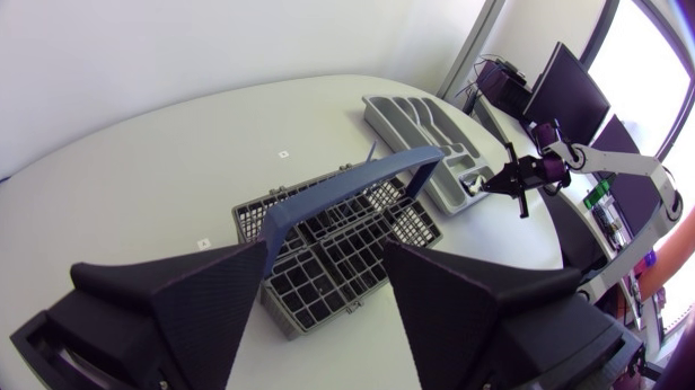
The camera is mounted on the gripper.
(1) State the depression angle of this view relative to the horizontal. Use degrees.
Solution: 48
